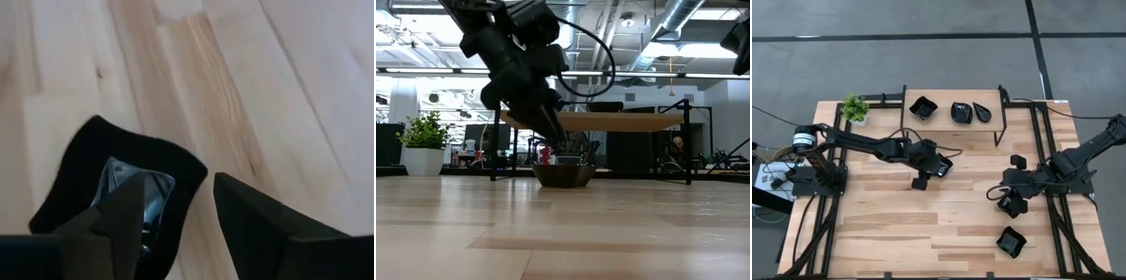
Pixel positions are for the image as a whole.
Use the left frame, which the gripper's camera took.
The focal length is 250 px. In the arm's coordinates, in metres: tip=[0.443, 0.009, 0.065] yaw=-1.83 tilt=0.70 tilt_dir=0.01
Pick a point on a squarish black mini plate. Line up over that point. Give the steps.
Squarish black mini plate: pixel (82, 182)
Going straight down, the gripper lands at: (190, 196)
Offset right in the image: about -0.075 m
Offset up in the image: about 0.012 m
Image right, in the arm's axes = (cos(yaw), sin(yaw)) = (cos(-1.83), sin(-1.83)) = (-0.256, -0.967)
Image up, in the arm's axes = (-sin(yaw), cos(yaw)) = (0.967, -0.256)
Move = offset right * image right + offset up * image up = -0.075 * (-0.256, -0.967) + 0.012 * (0.967, -0.256) = (0.031, 0.069) m
New position = tip + move = (0.443, 0.009) + (0.031, 0.069) = (0.474, 0.078) m
Distance to move = sqrt(0.031^2 + 0.069^2) = 0.076 m
Lined up before moving (within 0.02 m)? 0.076 >= 0.02, so no
